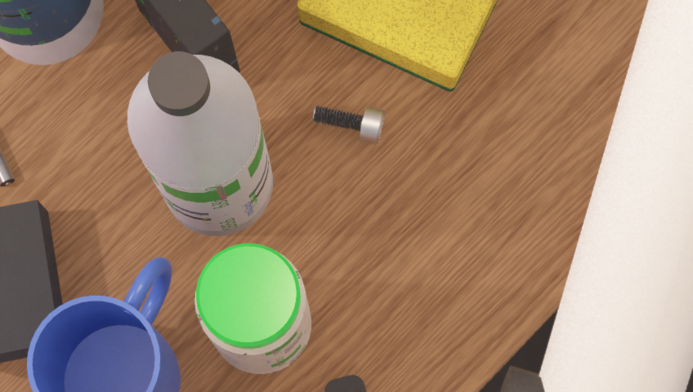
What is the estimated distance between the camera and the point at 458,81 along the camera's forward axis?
101.1 cm

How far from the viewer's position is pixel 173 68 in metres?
0.791

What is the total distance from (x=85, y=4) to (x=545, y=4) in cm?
29.3

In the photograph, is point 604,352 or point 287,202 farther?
point 287,202

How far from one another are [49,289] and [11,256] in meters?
0.031

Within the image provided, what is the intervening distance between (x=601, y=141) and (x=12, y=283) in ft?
1.232

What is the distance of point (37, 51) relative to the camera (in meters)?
0.995

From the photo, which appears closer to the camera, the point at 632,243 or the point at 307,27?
the point at 632,243

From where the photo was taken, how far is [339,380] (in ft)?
3.187

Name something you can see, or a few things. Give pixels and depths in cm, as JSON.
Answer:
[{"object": "mug", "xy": [107, 342], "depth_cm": 97.7}, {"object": "bottle", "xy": [202, 142], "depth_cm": 82.6}]

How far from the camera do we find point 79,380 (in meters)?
0.972

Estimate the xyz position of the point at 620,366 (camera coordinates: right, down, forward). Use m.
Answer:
(0.097, 0.060, 0.563)

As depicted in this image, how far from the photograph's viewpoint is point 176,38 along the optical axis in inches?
37.20

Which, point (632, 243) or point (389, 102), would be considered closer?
point (632, 243)

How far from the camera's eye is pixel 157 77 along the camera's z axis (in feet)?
2.592

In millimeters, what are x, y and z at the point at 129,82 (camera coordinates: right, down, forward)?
(-139, -73, 1019)

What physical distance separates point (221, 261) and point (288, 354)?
0.290 ft

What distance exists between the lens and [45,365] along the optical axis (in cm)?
91.5
